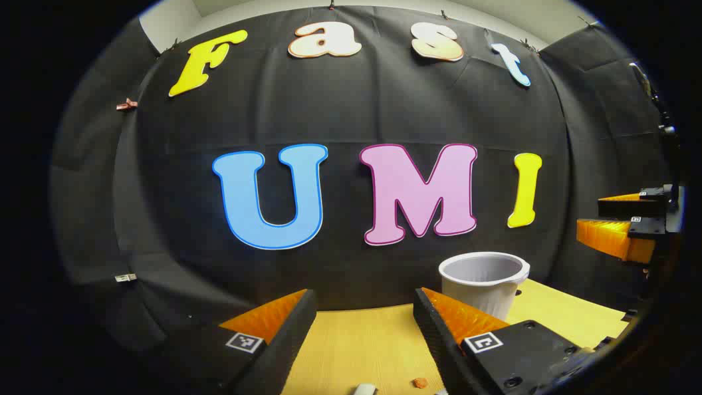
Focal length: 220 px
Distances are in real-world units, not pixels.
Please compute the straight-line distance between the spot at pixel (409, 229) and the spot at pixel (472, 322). roughly 53 cm
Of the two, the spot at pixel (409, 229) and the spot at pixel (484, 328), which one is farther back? the spot at pixel (409, 229)
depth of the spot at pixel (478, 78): roughly 56 cm
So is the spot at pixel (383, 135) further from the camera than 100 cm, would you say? no
